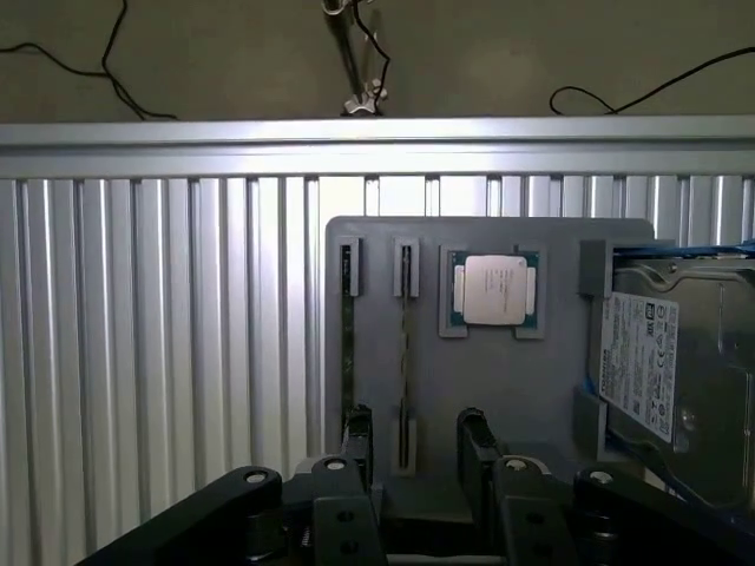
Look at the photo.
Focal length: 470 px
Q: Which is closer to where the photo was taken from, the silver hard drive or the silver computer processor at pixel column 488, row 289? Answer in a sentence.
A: Weighing the silver hard drive against the silver computer processor at pixel column 488, row 289 for camera distance, the nearer is the silver hard drive.
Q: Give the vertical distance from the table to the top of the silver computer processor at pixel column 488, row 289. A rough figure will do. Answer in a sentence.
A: The top of the silver computer processor at pixel column 488, row 289 is 0.02m above the table.
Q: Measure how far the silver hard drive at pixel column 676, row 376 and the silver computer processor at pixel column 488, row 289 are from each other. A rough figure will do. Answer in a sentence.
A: The straight-line distance between the silver hard drive at pixel column 676, row 376 and the silver computer processor at pixel column 488, row 289 is 0.11m.
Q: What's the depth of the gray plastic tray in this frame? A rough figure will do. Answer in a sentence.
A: The camera is separated from the gray plastic tray by 0.29m.
